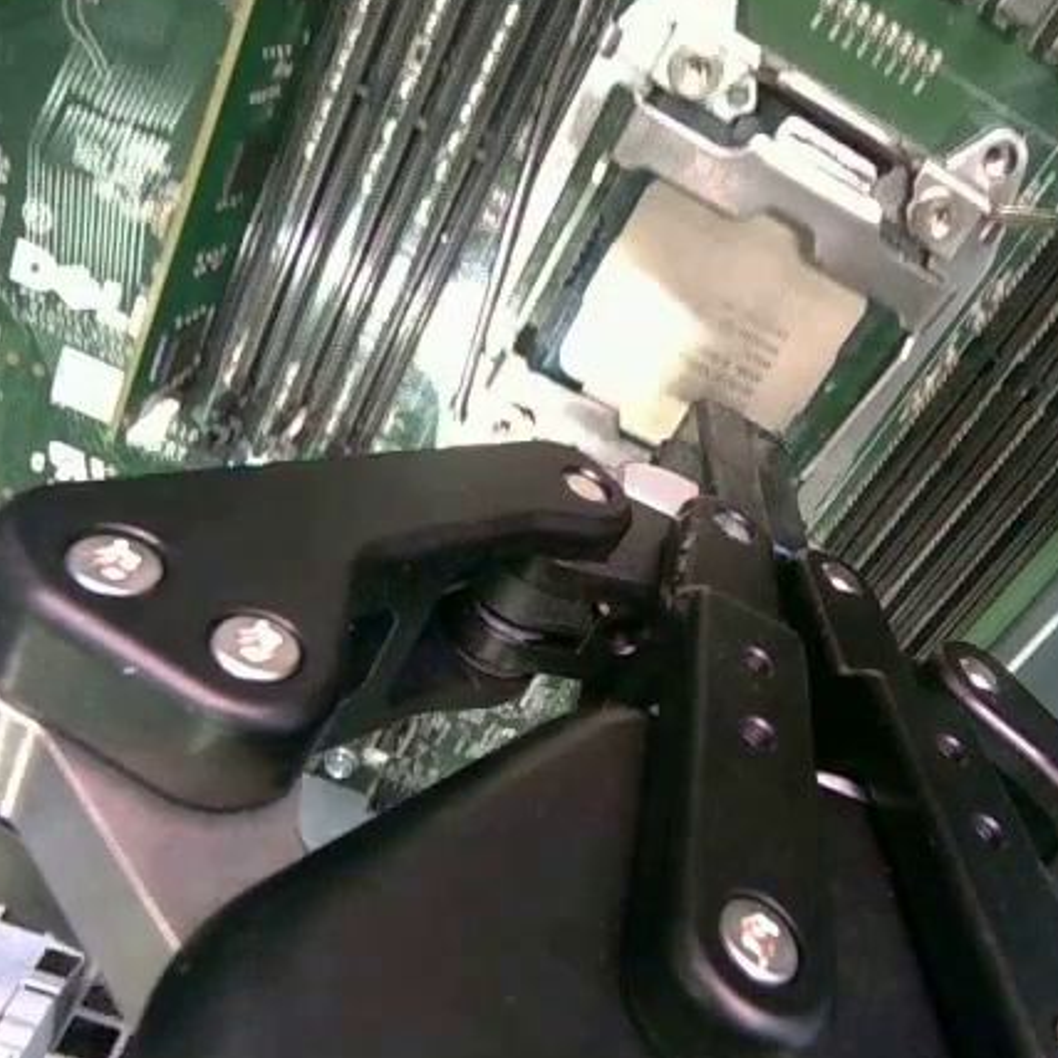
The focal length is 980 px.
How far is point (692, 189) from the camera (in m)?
0.152
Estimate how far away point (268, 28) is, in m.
0.132
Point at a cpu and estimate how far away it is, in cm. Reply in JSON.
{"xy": [699, 313], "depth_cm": 16.9}
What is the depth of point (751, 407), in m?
0.178
